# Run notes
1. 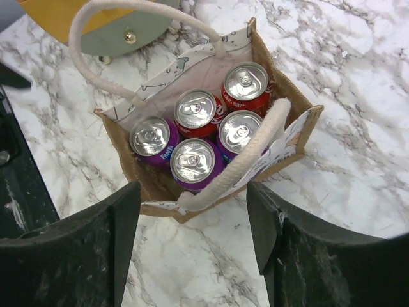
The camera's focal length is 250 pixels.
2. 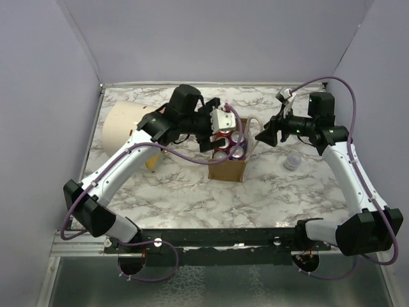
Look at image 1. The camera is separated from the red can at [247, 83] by 30.5 centimetres.
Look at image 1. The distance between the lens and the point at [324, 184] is 36.4 centimetres.
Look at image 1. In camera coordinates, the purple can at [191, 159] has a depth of 29.4 centimetres.
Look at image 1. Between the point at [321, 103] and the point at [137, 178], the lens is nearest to the point at [137, 178].
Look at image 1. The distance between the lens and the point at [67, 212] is 44.2 centimetres.
